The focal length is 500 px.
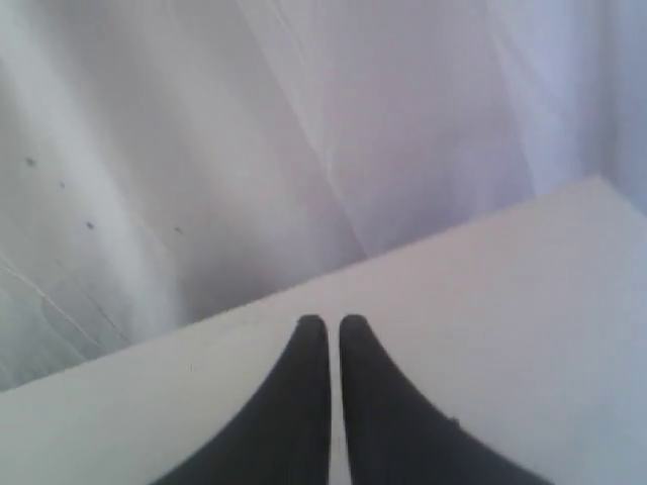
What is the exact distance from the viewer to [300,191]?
65.7cm

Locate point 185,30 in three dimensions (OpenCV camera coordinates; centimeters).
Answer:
(-14.6, -20.3, 53.5)

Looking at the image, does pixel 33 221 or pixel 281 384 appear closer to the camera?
pixel 281 384

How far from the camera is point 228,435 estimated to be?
7.2 centimetres

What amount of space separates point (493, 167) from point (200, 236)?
40.4 cm

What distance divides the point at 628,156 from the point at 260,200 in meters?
0.480

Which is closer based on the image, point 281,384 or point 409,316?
point 281,384

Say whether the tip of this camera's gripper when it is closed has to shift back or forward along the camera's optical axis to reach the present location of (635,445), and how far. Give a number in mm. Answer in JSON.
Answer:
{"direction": "forward", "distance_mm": 265}

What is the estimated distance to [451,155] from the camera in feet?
2.092

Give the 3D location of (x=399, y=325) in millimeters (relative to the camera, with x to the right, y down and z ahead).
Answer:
(87, 117, 556)

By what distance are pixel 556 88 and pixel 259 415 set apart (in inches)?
24.39

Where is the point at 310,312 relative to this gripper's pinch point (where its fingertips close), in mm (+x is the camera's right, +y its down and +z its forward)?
(-16, 81, 504)

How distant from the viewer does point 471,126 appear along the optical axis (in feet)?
2.023

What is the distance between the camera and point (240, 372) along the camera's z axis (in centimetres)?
59.1

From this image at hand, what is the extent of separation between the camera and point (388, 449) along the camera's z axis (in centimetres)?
6.6

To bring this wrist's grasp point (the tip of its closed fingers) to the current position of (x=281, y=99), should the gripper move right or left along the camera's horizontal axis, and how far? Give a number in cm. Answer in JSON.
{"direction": "left", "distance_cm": 4.9}

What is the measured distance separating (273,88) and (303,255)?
24.9 cm

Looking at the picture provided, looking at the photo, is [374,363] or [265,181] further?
[265,181]

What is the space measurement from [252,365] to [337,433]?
0.148m

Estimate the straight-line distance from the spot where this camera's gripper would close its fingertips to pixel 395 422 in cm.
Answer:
4.8

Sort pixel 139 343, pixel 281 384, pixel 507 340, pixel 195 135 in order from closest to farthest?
pixel 281 384, pixel 507 340, pixel 195 135, pixel 139 343

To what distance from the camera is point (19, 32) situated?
0.528m

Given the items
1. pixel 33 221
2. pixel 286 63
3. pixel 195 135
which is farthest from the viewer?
pixel 33 221

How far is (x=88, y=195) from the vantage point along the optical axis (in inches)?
25.37

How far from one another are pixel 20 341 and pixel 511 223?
0.742 meters

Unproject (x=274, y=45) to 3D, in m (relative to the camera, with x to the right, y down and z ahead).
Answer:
(-0.052, -0.192, 0.548)

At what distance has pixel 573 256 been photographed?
54.1 centimetres
